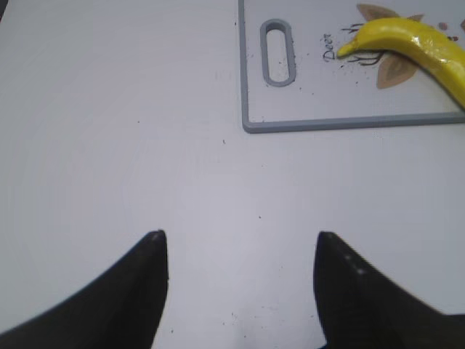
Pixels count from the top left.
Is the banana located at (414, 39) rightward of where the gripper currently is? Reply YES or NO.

YES

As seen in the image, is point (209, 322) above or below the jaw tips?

Below.

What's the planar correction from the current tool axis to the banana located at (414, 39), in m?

0.201 meters right / 0.061 meters up.

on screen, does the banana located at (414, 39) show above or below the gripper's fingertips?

Above.

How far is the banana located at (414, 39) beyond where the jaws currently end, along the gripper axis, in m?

0.333 meters forward.

